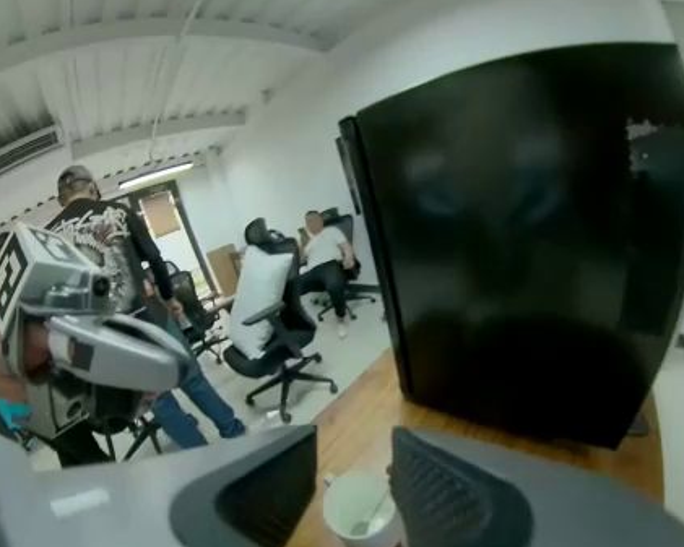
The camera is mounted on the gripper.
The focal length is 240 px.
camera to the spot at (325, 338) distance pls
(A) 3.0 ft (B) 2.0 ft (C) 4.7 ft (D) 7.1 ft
(D) 7.1 ft
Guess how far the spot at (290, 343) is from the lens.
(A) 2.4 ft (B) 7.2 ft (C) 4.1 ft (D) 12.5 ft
(C) 4.1 ft
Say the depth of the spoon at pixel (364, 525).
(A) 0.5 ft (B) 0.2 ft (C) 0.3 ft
(A) 0.5 ft
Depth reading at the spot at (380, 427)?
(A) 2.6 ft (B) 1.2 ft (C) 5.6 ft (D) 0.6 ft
(B) 1.2 ft
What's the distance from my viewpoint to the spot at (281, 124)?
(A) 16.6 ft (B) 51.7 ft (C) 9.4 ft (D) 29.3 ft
(C) 9.4 ft
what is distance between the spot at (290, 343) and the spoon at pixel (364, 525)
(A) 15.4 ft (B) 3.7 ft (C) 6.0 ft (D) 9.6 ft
(B) 3.7 ft
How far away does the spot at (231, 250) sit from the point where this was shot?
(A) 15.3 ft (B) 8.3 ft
(A) 15.3 ft
